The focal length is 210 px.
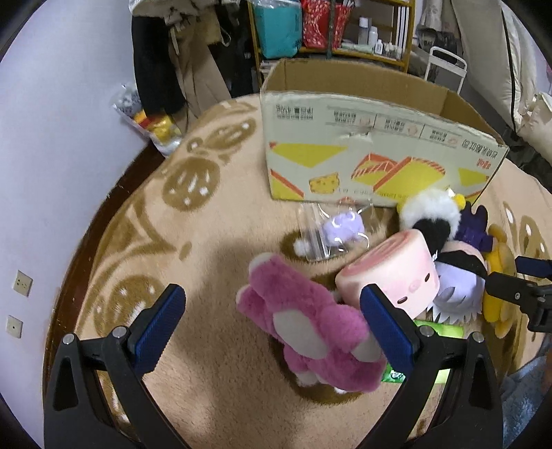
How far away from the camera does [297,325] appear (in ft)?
0.372

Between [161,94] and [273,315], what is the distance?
91.5 centimetres

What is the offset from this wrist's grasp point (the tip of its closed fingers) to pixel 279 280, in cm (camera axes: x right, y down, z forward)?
(0.4, -0.2, -0.9)

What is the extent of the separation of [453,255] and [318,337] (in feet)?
0.447

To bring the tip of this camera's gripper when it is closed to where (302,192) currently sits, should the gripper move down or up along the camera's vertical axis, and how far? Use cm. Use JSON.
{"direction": "up", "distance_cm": 6.6}

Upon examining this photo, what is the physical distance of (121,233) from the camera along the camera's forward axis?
23.4 cm

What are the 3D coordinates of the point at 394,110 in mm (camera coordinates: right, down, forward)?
(84, -79, 114)

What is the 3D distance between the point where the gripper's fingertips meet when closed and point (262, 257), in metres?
0.016

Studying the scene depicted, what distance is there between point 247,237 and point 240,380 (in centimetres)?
13.1

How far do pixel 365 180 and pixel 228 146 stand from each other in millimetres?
206

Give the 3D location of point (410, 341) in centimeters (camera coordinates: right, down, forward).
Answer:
(4.9, 4.2, 5.7)

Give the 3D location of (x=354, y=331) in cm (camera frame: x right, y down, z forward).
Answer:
(4.2, 5.5, 9.5)

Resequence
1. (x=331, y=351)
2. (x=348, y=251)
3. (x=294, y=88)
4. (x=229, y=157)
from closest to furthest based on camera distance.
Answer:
(x=331, y=351), (x=348, y=251), (x=294, y=88), (x=229, y=157)

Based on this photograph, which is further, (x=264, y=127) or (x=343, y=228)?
(x=343, y=228)

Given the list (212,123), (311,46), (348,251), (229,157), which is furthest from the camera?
(311,46)

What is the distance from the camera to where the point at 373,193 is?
0.621ft

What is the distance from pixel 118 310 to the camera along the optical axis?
0.176m

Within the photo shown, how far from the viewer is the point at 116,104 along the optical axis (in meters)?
0.612

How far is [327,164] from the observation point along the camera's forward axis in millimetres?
170

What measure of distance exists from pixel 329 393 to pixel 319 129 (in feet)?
0.670

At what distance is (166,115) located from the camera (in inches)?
30.12

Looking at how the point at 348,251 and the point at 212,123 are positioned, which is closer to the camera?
the point at 348,251

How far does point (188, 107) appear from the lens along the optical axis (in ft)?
2.663

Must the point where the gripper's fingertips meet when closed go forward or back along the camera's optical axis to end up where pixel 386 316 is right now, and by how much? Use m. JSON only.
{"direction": "back", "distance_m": 0.055}

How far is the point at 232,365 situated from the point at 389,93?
349 millimetres

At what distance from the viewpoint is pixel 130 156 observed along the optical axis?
2.915 ft

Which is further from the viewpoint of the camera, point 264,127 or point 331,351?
point 264,127
